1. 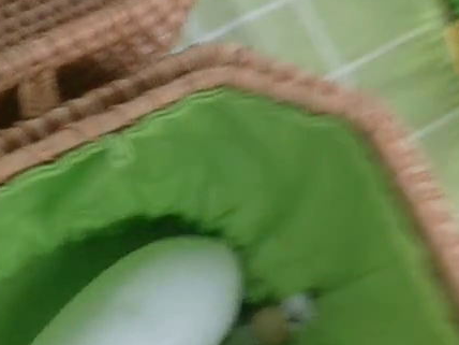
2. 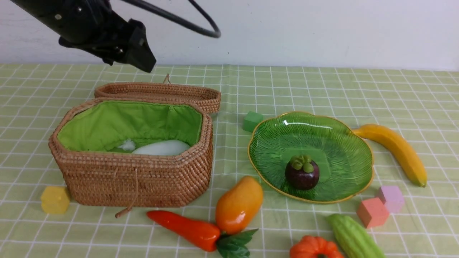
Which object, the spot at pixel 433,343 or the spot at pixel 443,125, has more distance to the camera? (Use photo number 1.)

spot at pixel 443,125

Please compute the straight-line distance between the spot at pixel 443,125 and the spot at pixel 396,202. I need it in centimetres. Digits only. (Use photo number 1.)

16.4

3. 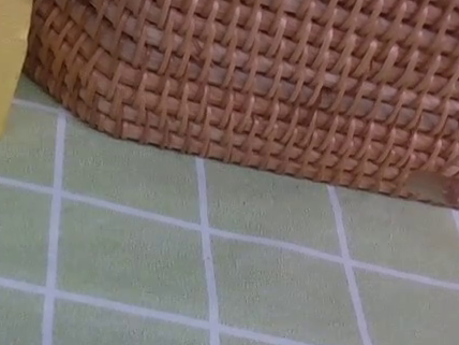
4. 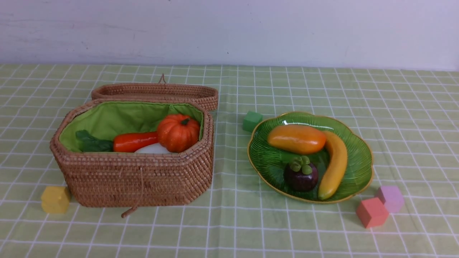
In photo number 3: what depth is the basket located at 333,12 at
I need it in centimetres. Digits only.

28.8

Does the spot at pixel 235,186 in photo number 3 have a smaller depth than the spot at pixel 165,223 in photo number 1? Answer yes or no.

yes

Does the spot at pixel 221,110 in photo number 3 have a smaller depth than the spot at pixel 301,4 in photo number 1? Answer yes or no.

yes

